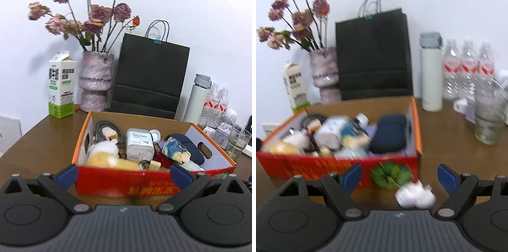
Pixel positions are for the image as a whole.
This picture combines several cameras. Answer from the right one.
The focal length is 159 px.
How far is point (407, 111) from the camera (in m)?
0.399
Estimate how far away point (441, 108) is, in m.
0.478
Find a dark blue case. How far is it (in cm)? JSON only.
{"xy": [389, 133], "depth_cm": 30.7}
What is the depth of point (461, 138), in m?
0.335
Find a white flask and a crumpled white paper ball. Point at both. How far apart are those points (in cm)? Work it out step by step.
White flask: at (432, 73), depth: about 41.7 cm
Crumpled white paper ball: at (415, 194), depth: about 18.7 cm
Gap in the image plane: about 24.7 cm
Depth gap = 41.7 - 18.7 = 23.0 cm
Straight-line distance = sqrt(gap in the image plane^2 + depth gap^2) = sqrt(24.7^2 + 23.0^2) = 33.8 cm
